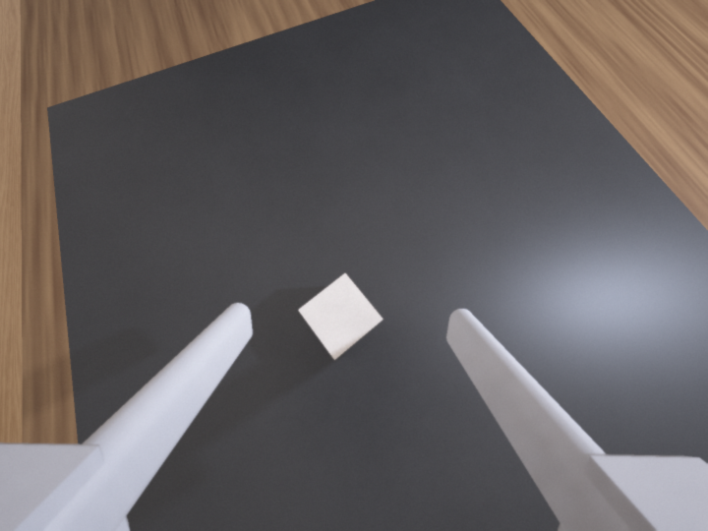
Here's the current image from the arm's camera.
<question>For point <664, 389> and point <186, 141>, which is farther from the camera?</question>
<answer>Point <186, 141>.</answer>
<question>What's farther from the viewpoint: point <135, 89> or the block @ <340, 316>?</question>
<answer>Point <135, 89>.</answer>
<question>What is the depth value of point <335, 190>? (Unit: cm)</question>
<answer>17 centimeters.</answer>
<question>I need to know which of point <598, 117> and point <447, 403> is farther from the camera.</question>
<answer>Point <598, 117>.</answer>
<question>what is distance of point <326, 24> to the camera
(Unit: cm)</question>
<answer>22 centimeters.</answer>
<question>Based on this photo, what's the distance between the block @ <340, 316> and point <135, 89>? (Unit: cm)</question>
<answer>26 centimeters.</answer>
